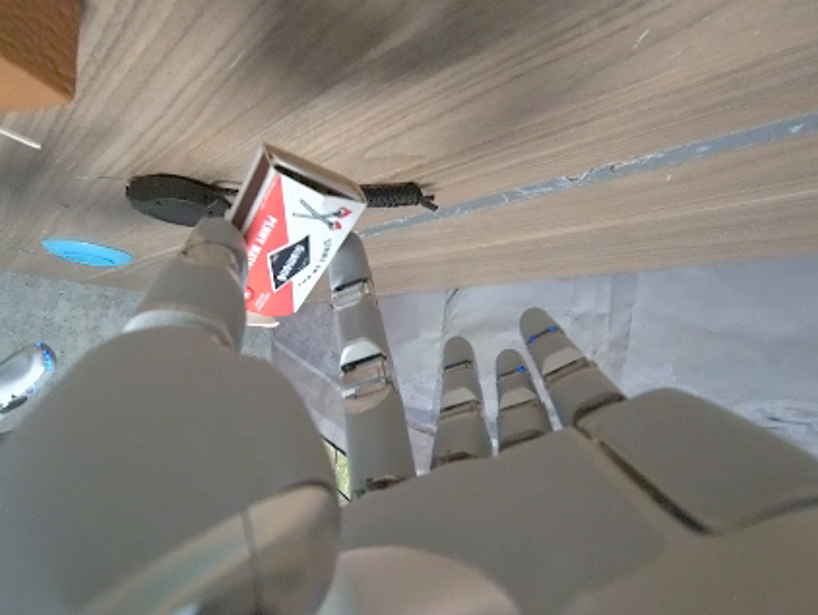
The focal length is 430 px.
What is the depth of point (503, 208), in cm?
32.9
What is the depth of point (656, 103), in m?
0.20
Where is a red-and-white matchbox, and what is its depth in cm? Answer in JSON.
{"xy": [291, 239], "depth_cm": 13.6}
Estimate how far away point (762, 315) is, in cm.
40.9
